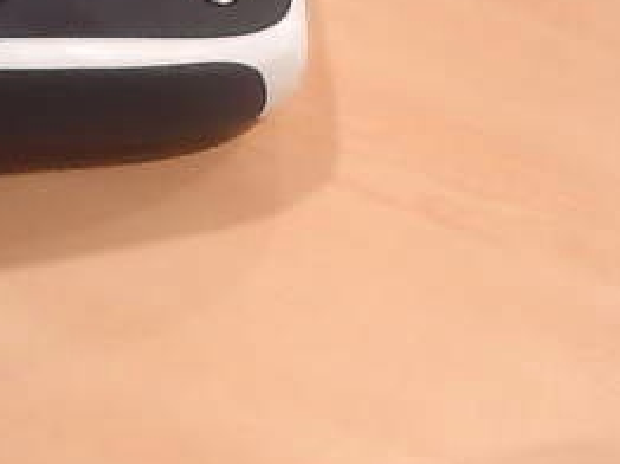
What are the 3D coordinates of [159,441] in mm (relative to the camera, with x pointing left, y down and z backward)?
(40, 56, -283)

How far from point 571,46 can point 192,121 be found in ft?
0.448

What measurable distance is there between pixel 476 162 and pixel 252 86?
8.1 cm

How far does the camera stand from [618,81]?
36.1 cm

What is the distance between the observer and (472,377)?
1.009ft

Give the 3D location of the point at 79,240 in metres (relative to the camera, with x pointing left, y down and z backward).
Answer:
(0.065, 0.002, -0.303)

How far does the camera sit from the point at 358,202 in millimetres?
325

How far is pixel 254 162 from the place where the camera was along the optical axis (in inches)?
12.77

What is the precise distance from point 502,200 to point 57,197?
0.134 m

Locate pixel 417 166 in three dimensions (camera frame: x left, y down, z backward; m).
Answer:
(-0.033, -0.020, -0.334)

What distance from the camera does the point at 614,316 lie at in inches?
12.77

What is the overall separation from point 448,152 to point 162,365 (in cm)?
11.3

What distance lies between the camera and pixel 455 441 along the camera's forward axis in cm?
29.9

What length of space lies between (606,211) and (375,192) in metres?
0.073

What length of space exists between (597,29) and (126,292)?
0.593ft

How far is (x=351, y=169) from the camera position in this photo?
330mm

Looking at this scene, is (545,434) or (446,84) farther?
(446,84)

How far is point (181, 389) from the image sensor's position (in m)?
0.290

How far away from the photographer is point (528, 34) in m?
0.362

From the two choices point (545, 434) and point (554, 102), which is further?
point (554, 102)
